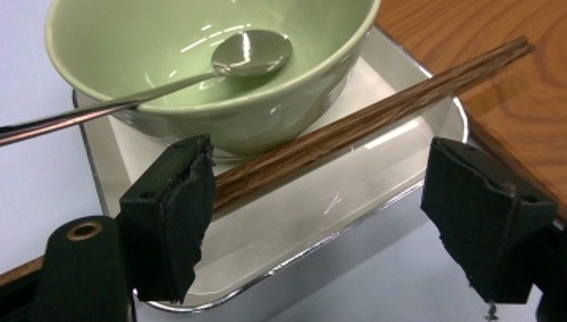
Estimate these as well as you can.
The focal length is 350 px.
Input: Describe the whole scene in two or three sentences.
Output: A light green bowl with a shiny spoon in it sits on a pale tray with a dark rim, and a pair of brown chopsticks lies across the tray in front of the bowl. The dark jaws of a gripper reach in from the lower left and lower right. Under and around the tray are a pale surface and a brown wood-grain surface.
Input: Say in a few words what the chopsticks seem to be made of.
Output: Brown wood, with visible grain.
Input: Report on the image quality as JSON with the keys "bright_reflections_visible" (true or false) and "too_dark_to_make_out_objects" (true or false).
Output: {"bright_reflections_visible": true, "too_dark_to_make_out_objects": false}
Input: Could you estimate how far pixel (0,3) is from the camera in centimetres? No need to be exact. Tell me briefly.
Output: Around 25 cm.
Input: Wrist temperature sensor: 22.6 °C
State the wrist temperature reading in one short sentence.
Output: The wrist temperature sensor reads 22.6 °C.
